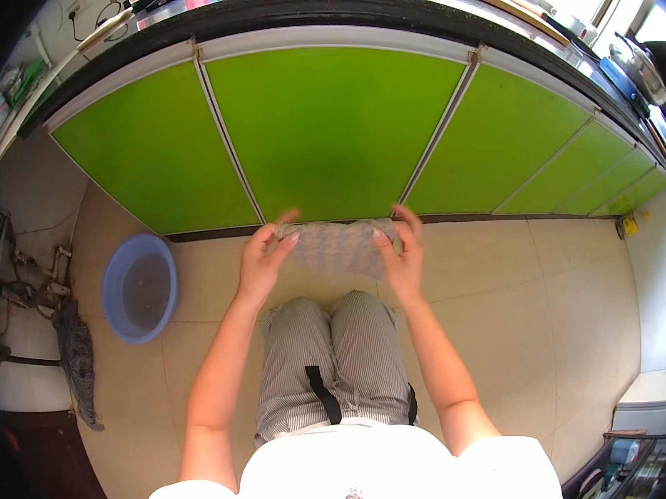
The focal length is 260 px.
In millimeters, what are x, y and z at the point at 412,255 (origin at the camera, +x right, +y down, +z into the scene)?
(114, 9, 353)

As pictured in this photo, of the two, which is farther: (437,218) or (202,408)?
(437,218)

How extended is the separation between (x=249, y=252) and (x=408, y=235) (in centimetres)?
22.8

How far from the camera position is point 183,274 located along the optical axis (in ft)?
2.666

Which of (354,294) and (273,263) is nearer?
(273,263)

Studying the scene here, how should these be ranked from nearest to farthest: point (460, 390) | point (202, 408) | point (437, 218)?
point (202, 408)
point (460, 390)
point (437, 218)

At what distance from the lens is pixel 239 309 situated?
32.7cm

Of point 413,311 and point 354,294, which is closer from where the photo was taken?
point 413,311

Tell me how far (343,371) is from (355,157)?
58.8cm

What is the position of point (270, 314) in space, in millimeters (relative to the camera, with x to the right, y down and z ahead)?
(-185, 191, 716)

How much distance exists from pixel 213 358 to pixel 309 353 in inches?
12.32

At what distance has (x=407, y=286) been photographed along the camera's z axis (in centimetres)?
35.9

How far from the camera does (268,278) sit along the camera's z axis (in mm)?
341

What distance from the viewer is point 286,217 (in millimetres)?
388

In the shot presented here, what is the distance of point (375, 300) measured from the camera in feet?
2.297

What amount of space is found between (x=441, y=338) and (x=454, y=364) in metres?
0.052

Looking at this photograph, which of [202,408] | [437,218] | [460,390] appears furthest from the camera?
[437,218]

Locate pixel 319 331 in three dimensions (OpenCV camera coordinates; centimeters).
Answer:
(-3.5, 21.1, 63.8)

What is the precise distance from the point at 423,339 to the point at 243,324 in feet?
0.870

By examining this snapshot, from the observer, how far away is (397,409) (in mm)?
476

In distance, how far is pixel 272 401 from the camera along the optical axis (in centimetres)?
47.9

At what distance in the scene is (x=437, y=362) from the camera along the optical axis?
0.346m

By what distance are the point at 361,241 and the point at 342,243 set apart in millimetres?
30
